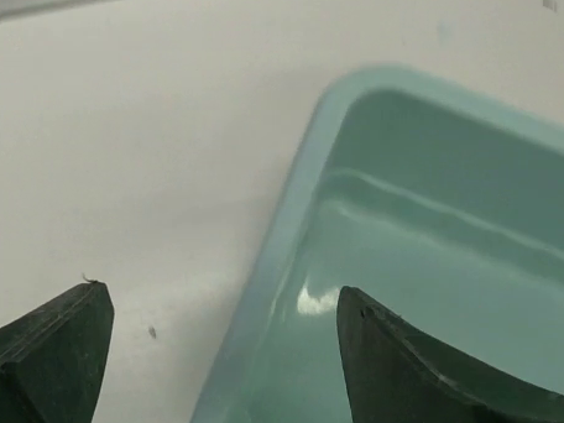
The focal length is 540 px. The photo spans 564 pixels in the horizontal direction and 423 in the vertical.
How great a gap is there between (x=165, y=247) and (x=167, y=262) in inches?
0.40

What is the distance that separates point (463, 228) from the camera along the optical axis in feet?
1.23

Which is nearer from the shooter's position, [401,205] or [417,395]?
[417,395]

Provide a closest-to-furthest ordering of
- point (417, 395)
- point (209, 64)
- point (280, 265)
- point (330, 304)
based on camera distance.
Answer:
1. point (417, 395)
2. point (280, 265)
3. point (330, 304)
4. point (209, 64)

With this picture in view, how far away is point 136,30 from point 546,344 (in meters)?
0.36

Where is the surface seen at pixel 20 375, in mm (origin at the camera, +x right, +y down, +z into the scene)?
(-44, 28, 86)

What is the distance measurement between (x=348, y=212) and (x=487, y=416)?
0.31 metres

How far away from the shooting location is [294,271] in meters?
0.36

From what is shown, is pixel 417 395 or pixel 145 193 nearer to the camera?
pixel 417 395

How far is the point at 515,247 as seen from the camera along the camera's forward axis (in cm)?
37.2

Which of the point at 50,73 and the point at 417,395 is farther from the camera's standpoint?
the point at 50,73

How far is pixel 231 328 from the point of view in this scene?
21.2 cm

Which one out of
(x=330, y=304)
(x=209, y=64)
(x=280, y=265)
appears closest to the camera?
(x=280, y=265)

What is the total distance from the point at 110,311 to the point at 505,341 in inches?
11.78

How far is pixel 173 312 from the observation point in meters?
0.35

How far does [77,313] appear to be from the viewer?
4.55 inches

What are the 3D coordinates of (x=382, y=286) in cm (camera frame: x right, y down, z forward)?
(6.7, 5.0, 36.4)

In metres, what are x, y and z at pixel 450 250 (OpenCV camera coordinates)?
(0.114, 0.027, 0.374)

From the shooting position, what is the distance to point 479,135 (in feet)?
0.83

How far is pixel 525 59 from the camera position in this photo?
16.17 inches

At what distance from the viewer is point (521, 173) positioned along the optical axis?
0.28 meters

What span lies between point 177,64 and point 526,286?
0.941 ft

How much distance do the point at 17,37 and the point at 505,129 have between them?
13.04 inches
